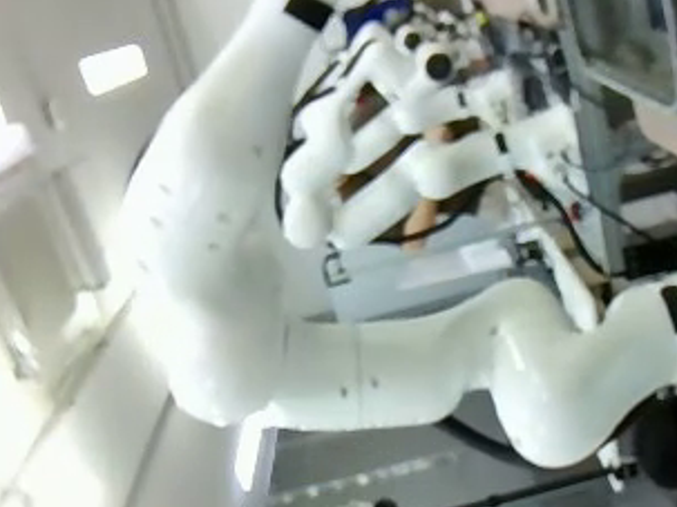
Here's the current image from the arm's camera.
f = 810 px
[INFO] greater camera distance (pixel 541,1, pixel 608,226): pixel 608,226
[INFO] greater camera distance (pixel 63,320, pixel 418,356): pixel 63,320
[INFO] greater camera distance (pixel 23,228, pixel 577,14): pixel 23,228
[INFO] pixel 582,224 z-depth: 198 cm
